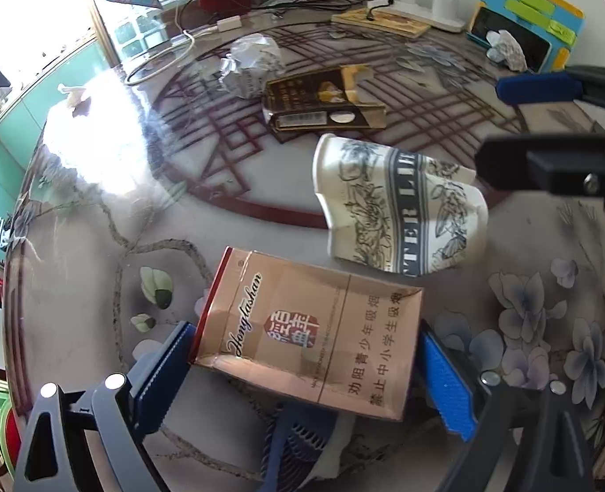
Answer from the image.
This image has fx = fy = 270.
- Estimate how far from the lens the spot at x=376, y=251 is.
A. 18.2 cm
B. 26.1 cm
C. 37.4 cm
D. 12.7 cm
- D. 12.7 cm
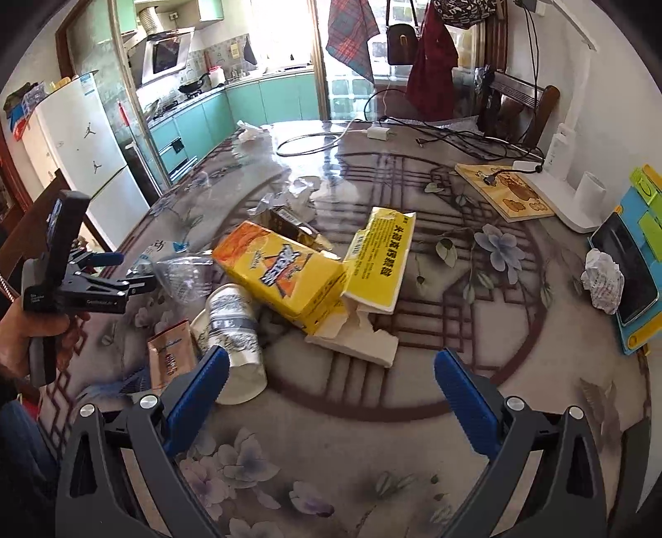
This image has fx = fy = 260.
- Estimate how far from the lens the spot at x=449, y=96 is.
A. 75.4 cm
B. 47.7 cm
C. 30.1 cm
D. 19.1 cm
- A. 75.4 cm
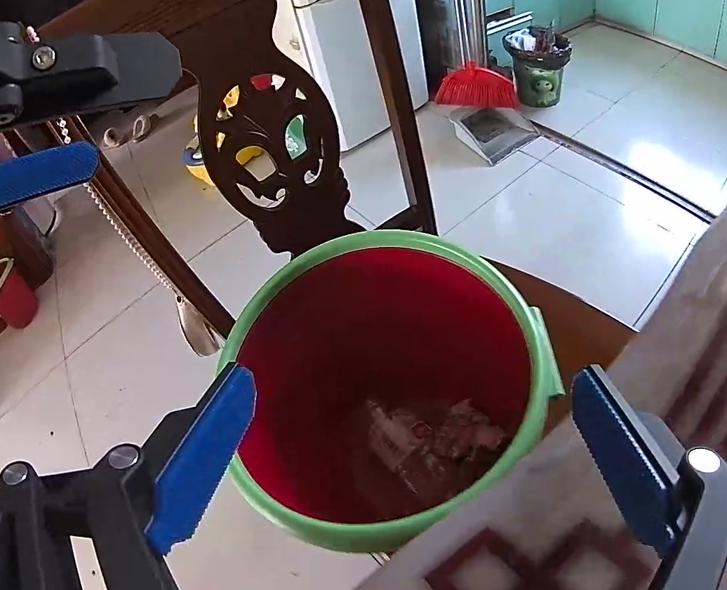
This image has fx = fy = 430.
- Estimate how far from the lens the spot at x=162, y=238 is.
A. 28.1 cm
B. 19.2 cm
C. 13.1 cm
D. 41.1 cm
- D. 41.1 cm
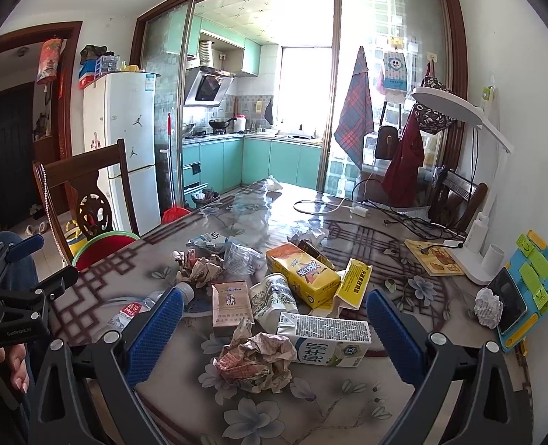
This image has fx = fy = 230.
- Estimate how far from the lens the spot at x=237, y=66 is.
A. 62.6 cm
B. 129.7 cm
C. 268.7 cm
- C. 268.7 cm
